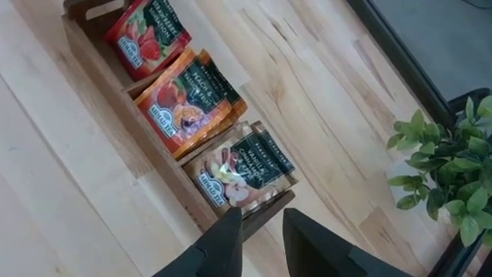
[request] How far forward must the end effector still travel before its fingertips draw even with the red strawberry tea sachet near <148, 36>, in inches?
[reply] 8 inches.
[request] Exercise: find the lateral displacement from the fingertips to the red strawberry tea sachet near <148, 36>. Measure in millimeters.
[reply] 91 millimeters left.
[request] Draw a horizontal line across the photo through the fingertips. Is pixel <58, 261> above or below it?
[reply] Below.
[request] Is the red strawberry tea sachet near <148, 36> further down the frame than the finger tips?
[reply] No.
